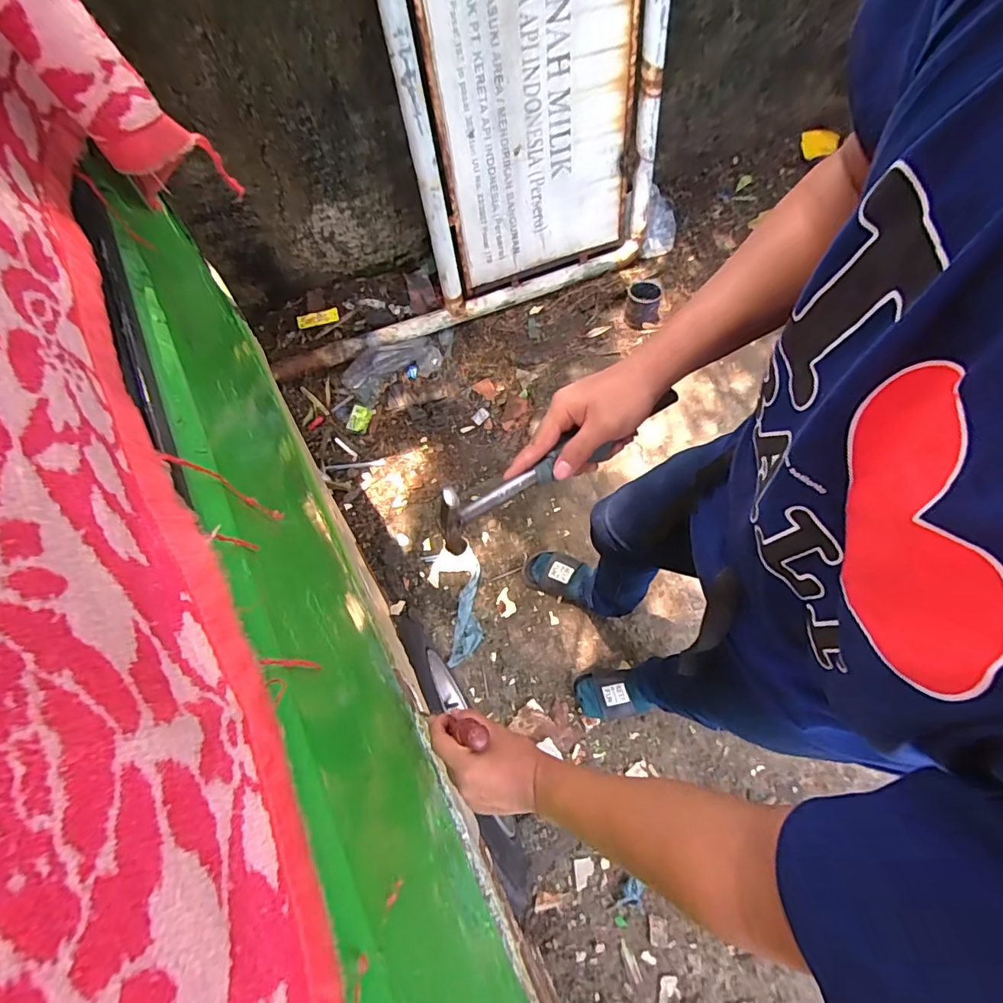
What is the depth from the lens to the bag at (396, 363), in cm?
152.9
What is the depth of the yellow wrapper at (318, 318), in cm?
158.2
